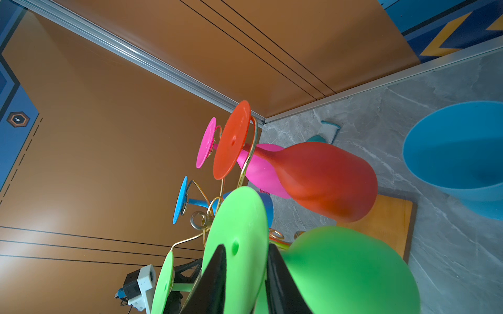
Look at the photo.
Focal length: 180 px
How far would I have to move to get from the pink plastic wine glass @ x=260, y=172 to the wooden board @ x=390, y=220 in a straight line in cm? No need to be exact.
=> 25 centimeters
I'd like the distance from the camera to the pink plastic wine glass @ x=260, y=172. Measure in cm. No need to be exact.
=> 27 centimeters
